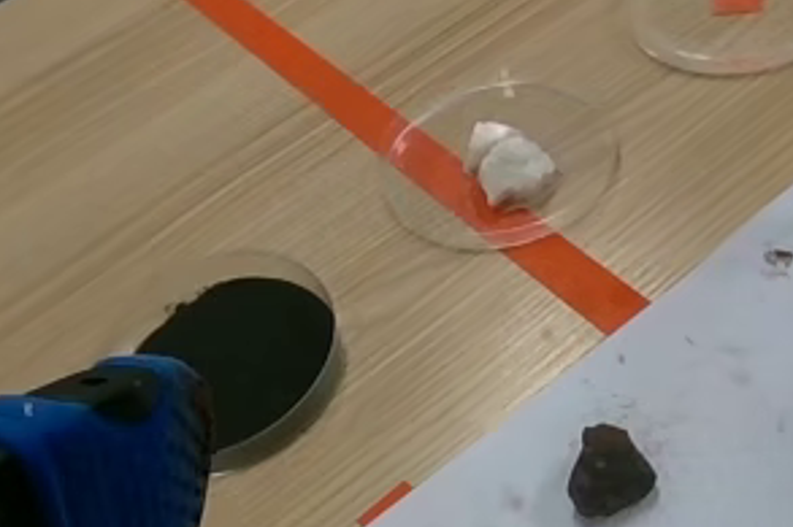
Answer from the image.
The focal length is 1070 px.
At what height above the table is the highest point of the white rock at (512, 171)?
About 15 millimetres
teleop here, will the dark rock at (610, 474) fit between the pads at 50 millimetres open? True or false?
True
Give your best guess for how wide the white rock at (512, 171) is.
About 27 millimetres
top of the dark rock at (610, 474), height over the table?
About 18 millimetres
